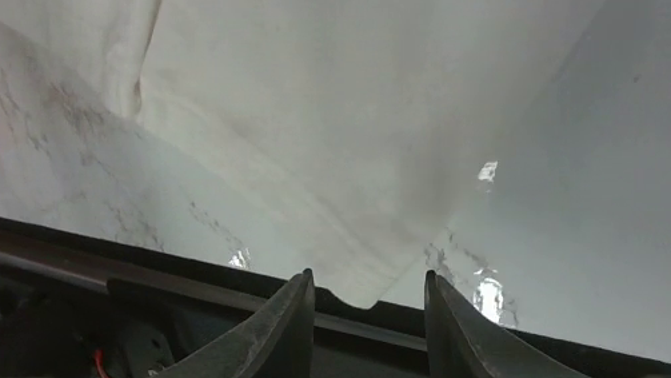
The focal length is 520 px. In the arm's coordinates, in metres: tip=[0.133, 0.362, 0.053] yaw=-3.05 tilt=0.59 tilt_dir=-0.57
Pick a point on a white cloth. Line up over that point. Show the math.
White cloth: at (331, 44)
Spot straight below the gripper: (428, 214)
Offset right in the image: about -0.035 m
Offset up in the image: about 0.055 m
Image right, in the arm's axes = (cos(yaw), sin(yaw)) = (cos(-3.05), sin(-3.05)) = (-0.996, -0.091)
Image up, in the arm's axes = (-sin(yaw), cos(yaw)) = (0.091, -0.996)
Move = offset right * image right + offset up * image up = -0.035 * (-0.996, -0.091) + 0.055 * (0.091, -0.996) = (0.040, -0.052) m
Goal = tip + move = (0.133, 0.362) + (0.040, -0.052) = (0.173, 0.310) m
Distance to move = sqrt(0.040^2 + (-0.052)^2) = 0.066 m
Lined up already (within 0.02 m)? 0.066 >= 0.02, so no
